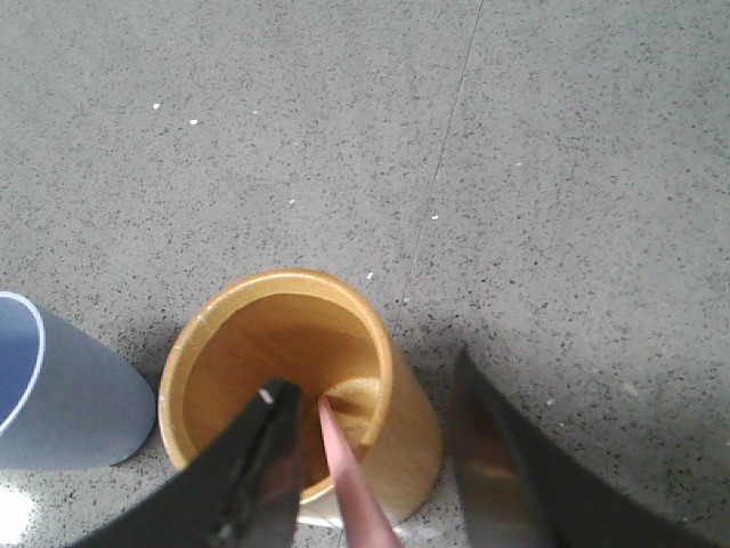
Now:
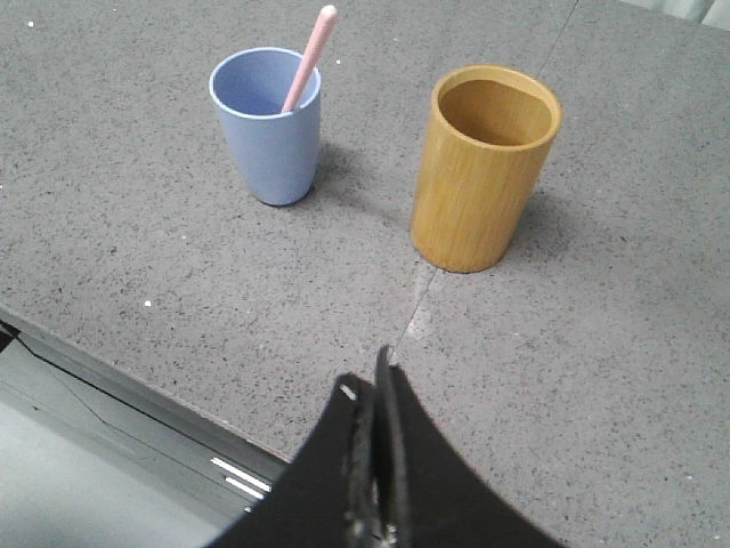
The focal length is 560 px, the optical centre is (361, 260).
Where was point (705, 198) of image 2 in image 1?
out of view
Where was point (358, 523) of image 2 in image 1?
on the gripper
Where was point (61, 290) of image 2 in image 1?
out of view
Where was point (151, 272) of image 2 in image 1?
out of view
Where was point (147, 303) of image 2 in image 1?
out of view
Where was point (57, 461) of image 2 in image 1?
out of view
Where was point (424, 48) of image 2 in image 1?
[292, 115]
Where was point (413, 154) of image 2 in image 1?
hidden
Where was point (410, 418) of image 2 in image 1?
on the gripper
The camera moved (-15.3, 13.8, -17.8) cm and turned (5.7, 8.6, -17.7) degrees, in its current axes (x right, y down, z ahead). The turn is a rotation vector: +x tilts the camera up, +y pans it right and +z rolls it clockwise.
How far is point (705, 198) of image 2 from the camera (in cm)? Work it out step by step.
Match in image 1: out of view, so can't triangulate
Depth ≈ 48.9 cm
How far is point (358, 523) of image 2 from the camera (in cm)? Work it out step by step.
Match in image 1: it moves with the camera, so can't triangulate
Depth ≈ 6.8 cm
